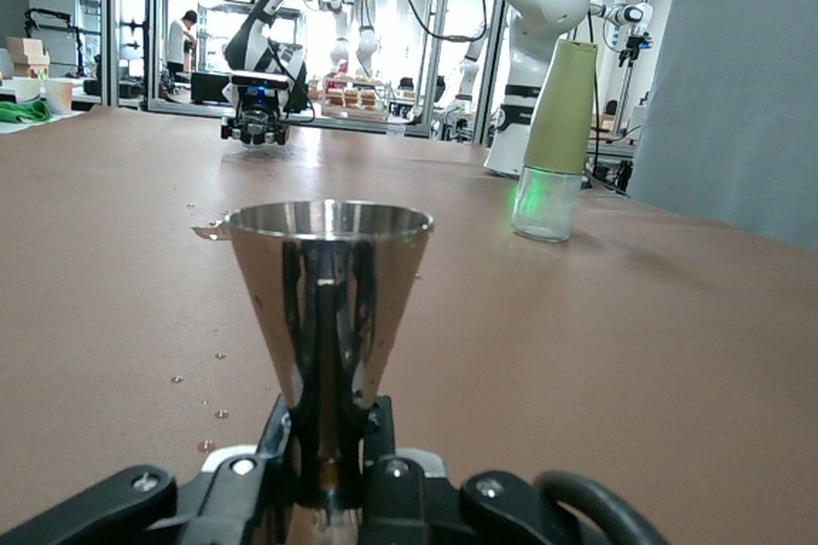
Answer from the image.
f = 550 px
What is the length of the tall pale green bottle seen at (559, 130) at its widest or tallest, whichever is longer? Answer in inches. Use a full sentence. The longest measurement of the tall pale green bottle seen at (559, 130) is around 9.0 in.
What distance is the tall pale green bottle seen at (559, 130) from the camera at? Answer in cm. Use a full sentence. Relative to the camera, the tall pale green bottle seen at (559, 130) sits at a depth of 63.4 cm.
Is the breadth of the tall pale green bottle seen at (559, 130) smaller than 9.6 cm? Yep.
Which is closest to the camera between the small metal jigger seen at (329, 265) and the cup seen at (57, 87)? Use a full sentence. Between the small metal jigger seen at (329, 265) and the cup seen at (57, 87), the one more in the foreground is the small metal jigger.
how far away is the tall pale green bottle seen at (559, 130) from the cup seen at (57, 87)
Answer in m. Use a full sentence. The Euclidean distance from the cup seen at (57, 87) to the tall pale green bottle seen at (559, 130) measures 1.362 m.
